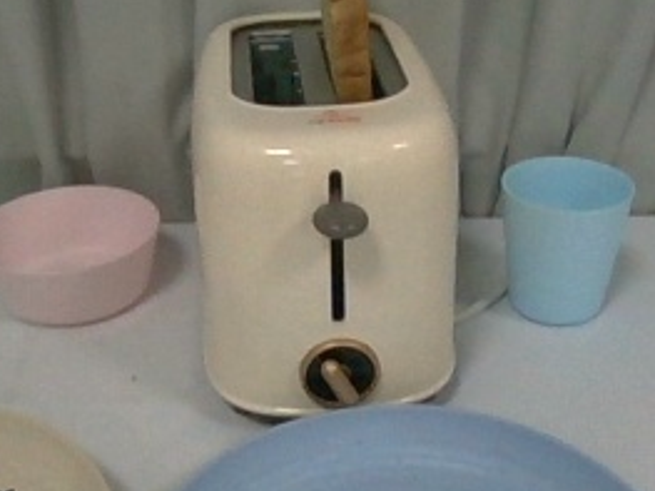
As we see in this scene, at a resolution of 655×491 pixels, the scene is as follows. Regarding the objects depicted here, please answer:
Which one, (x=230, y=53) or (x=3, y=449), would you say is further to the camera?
(x=230, y=53)

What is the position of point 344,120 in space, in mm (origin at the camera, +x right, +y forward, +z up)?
(8, 458, 57)

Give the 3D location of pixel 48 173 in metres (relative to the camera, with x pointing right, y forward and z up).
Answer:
(-0.192, 0.680, 0.049)

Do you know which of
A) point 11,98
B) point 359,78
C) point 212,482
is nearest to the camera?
point 212,482

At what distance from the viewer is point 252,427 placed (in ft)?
1.725

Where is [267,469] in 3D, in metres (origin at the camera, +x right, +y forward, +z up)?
(-0.028, 0.461, -0.105)

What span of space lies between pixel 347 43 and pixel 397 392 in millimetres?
179

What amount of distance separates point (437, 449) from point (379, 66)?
0.681 feet

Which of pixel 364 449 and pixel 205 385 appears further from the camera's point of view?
pixel 205 385

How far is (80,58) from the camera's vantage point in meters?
0.637

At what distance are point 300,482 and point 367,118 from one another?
173 millimetres

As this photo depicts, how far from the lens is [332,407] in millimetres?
497

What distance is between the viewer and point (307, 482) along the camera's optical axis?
0.465m

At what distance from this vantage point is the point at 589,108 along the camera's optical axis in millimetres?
664

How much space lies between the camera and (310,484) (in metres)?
0.464

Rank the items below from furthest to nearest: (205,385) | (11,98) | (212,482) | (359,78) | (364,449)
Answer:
(11,98) → (205,385) → (359,78) → (364,449) → (212,482)

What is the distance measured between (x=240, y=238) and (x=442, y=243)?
9.8 cm

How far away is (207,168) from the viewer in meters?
0.461

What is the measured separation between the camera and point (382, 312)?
481 millimetres

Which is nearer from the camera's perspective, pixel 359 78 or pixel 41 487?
pixel 41 487

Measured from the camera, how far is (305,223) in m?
0.453

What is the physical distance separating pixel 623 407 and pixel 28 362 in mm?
339

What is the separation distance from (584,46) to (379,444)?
0.309 metres
